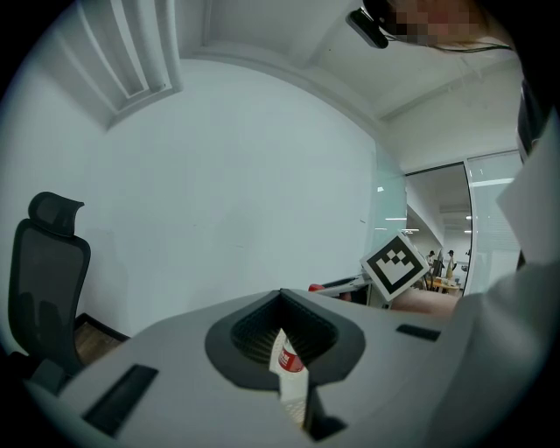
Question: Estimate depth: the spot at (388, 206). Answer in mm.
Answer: Around 1244mm.

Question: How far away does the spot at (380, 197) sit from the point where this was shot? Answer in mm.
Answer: Around 1199mm.

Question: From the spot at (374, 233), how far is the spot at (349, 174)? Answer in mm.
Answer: Around 644mm.

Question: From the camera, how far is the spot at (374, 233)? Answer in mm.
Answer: Around 1175mm.

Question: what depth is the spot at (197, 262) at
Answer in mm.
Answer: Around 687mm.

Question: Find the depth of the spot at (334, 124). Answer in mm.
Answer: Around 1038mm.

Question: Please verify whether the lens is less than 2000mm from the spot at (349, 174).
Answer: Yep.

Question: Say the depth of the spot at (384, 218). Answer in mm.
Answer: Around 1222mm.

